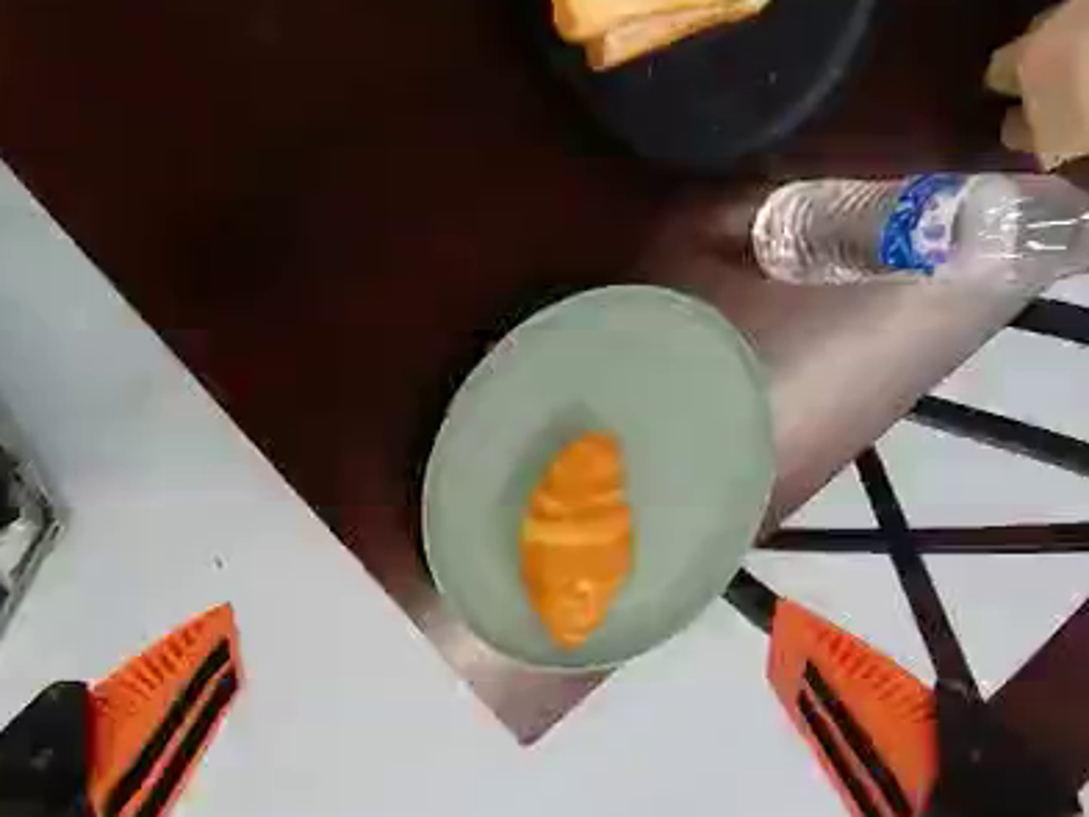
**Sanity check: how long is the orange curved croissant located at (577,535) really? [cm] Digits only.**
13.5

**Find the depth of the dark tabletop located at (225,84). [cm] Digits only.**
30.0

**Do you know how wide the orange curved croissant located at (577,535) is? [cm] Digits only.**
6.8

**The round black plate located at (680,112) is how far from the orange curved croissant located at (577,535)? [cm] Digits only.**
25.5

